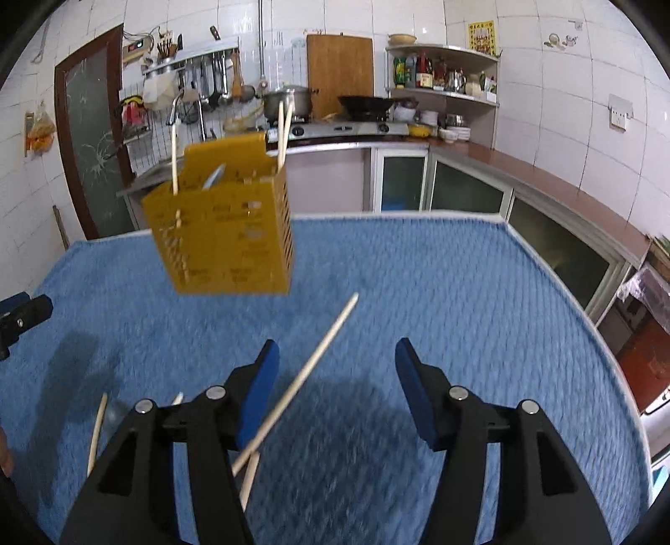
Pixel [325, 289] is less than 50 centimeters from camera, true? yes
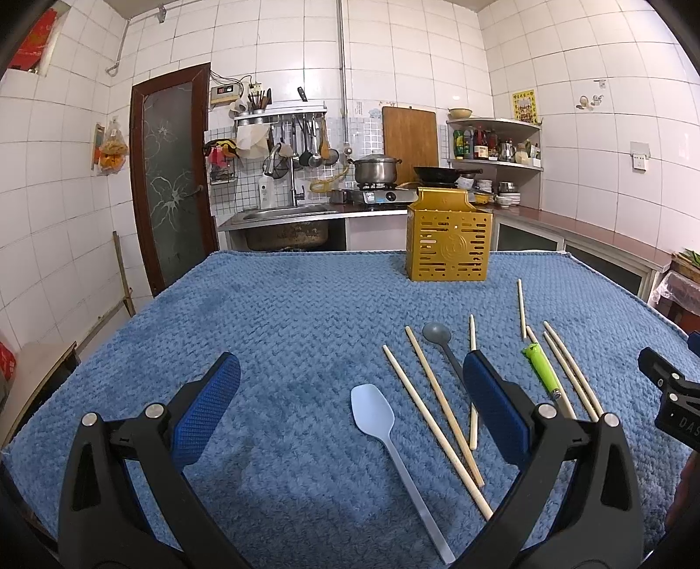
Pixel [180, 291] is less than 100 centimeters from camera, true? yes
